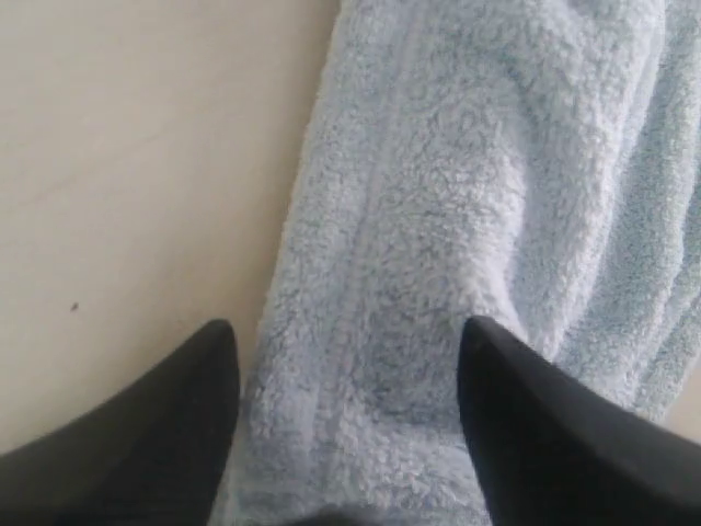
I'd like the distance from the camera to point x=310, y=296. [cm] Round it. ~14cm.
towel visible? Yep.
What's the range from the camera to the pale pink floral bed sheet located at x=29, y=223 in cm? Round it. Pale pink floral bed sheet not found.
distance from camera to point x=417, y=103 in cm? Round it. ~14cm.
